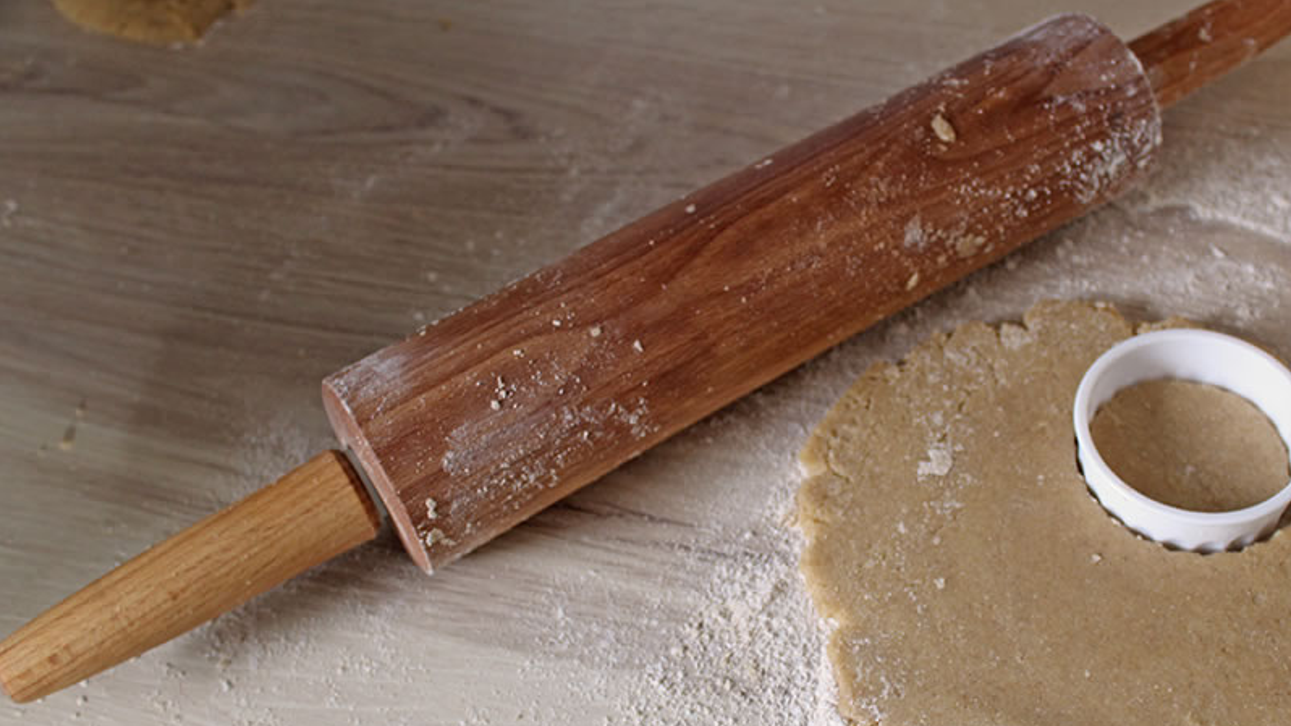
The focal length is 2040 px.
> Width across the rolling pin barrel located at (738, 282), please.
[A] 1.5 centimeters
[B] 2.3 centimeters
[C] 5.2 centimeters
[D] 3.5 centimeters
[C]
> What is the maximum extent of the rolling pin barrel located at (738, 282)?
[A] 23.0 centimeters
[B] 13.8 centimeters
[A]
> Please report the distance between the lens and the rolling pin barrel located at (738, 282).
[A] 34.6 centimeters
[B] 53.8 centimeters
[B]
